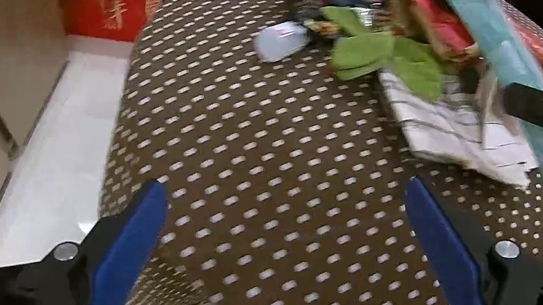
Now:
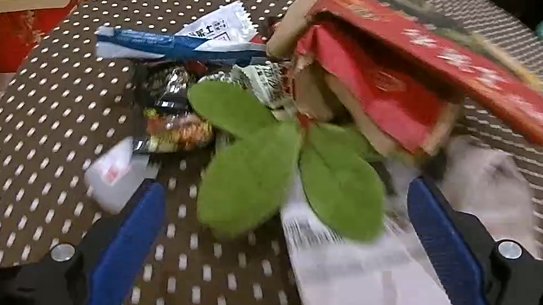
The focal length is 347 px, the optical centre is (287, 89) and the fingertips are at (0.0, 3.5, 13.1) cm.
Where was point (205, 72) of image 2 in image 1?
[333, 5]
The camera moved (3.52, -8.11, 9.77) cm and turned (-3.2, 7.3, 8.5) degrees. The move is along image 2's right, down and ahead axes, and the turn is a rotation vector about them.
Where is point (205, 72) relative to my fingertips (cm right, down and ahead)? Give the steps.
Same point in image 1: (333, 5)
Lens distortion: small
Without the rotation = (333, 5) rotated by (3.2, -7.3, -8.5) degrees = (275, -18)
Disparity in y = -18 − 72 = -90 px
Pixels from centre = -18 − 89 = -107 px
Depth = (focal length × move down − pixels from centre × move ahead) ÷ disparity = (347 × (-8.11) − (-107) × 9.77) ÷ (-90) = (-2814.17 − (-1045.39)) ÷ (-90) = -1768.78 ÷ (-90) = 19.7 cm
Right of the camera = (x − centre x) × depth ÷ focal length = (205 − 287) × 19.7 ÷ 347 = -4.7 cm
Down from the camera = (y − centre y) × depth ÷ focal length = (72 − 89) × 19.7 ÷ 347 = -1.0 cm
Offset = (right, down, depth) − fingertips = (-4.7, -1.0, 19.7) − (0.0, 3.5, 13.1) = (-4.7, -4.5, 6.6) cm
Between the fingers? no
